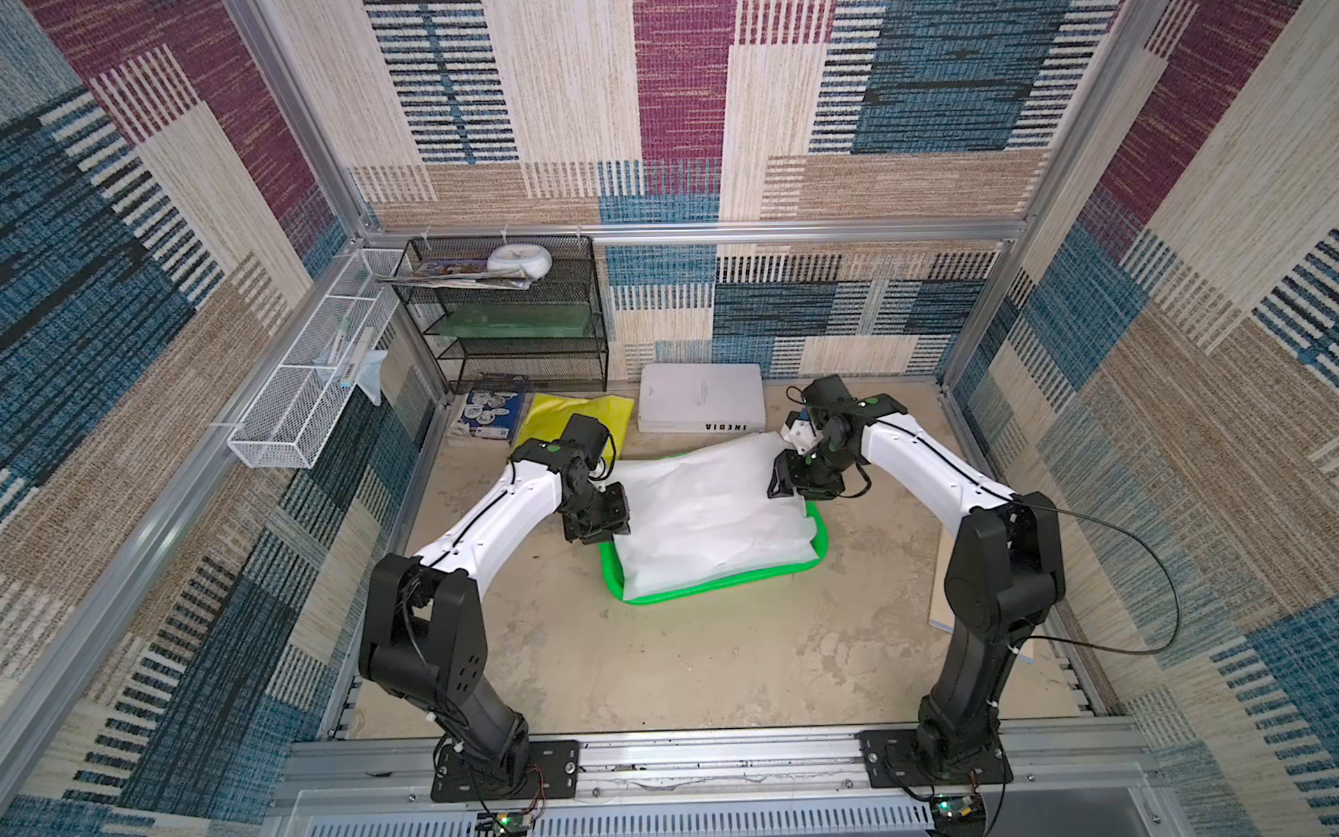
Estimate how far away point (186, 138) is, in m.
0.622
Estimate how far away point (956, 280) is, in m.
1.072
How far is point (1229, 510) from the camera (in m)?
0.635
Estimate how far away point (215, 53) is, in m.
0.666
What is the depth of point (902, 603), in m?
0.907
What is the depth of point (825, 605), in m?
0.900
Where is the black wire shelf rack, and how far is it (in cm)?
(515, 313), 108.7 cm
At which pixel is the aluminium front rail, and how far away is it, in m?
(739, 784), 0.739 m
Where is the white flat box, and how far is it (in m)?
(677, 397), 1.154 m
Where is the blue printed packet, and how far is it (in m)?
(492, 415), 1.139 m
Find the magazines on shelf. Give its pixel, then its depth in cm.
(461, 271), 94.4 cm
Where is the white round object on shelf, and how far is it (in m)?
(534, 261), 0.901 m
